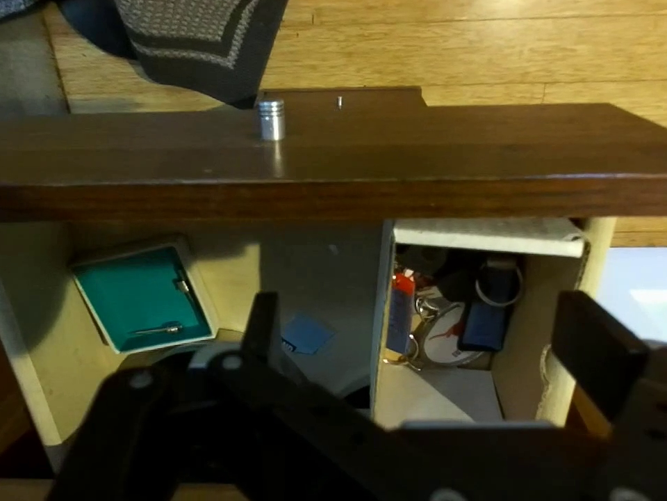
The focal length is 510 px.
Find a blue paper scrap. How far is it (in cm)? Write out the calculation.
Location: (308, 332)
Endpoints: (289, 321), (320, 349)
Span in pixels = √((320 − 289)² + (349 − 321)²) = 42 px
Physical span ≈ 2.9 cm
Depth = focal length × physical span ÷ span in pixels = 510 × 2.9 ÷ 42 = 35.2 cm
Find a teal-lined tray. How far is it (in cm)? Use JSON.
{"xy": [144, 296], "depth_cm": 32.8}
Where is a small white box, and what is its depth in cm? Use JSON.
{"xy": [488, 236], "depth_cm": 21.7}
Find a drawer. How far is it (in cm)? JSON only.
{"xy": [23, 375], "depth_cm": 28.2}
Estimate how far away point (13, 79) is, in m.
1.308
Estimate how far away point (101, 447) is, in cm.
8.9
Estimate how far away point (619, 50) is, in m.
1.159
